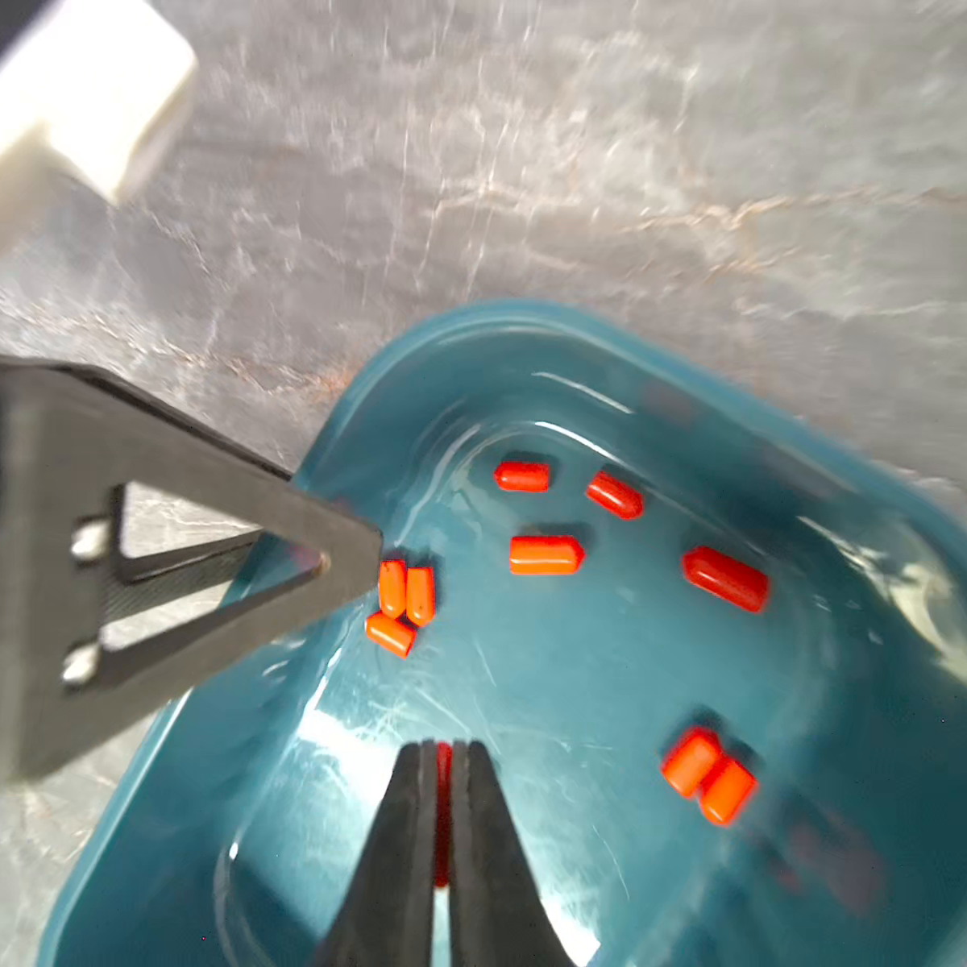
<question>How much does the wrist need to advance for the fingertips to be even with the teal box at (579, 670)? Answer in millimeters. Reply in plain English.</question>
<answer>To be level with the teal box at (579, 670), the gripper must still advance 72 mm.</answer>
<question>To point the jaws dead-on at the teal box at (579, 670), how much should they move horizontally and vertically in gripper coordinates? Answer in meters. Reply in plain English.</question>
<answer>To center the teal box at (579, 670) on the tool axis, the gripper moves 0.047 m to the right and 0.047 m down.</answer>
